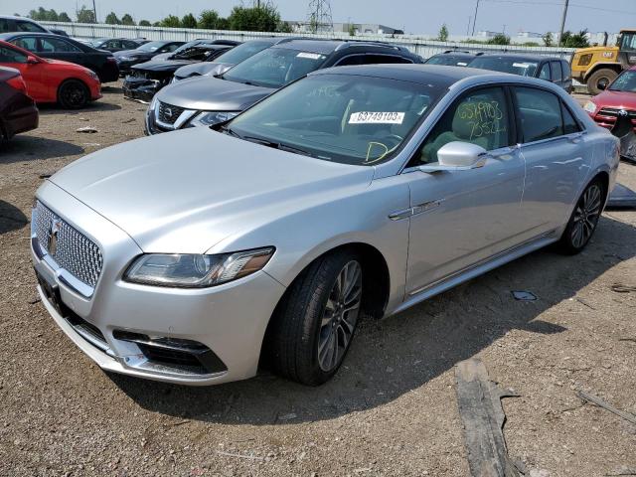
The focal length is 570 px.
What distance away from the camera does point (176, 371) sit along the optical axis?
262cm

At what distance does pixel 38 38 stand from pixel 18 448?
12842 mm

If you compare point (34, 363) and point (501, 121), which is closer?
point (34, 363)

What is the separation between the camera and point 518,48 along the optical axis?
36156 millimetres

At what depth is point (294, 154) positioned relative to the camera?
134 inches

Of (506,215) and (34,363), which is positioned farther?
(506,215)

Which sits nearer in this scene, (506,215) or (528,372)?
(528,372)

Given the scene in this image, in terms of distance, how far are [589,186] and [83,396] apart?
14.6 ft

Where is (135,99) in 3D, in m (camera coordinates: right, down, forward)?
(-3.48, -2.65, 10.97)

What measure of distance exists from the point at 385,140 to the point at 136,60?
1689cm

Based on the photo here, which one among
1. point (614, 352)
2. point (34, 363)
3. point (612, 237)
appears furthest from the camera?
point (612, 237)

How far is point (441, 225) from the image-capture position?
3465mm

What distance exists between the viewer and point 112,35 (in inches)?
1700

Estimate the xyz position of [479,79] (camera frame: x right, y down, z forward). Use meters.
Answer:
(1.11, -1.09, 3.94)

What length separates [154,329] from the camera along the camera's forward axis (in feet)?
8.27

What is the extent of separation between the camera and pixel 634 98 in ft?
33.1

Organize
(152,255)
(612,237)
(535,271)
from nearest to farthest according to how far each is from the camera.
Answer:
(152,255), (535,271), (612,237)

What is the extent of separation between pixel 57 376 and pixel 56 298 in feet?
1.52

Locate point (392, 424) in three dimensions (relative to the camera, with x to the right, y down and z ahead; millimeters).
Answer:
(369, 929, 2865)

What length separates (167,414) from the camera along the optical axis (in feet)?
9.23

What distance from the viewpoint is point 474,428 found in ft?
9.45

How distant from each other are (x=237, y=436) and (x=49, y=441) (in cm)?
83

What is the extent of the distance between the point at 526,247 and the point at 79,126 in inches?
326
